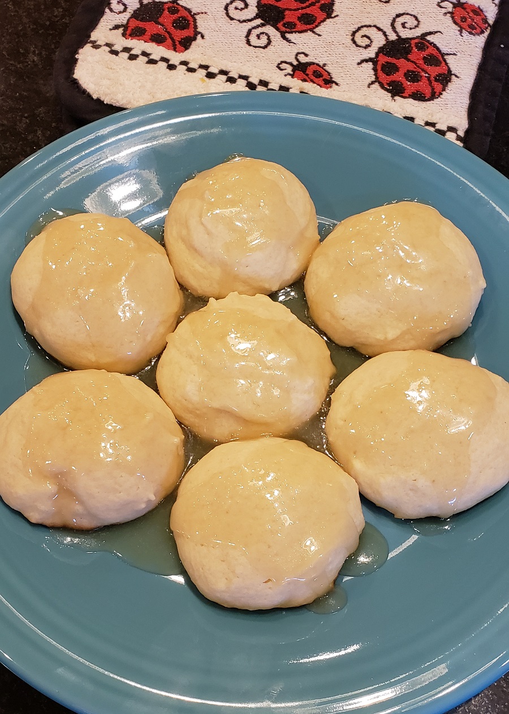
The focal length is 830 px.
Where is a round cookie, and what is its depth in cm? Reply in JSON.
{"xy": [266, 523], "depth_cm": 34.1}
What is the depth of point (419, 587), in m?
0.35
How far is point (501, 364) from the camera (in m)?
0.39
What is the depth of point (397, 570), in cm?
35.5
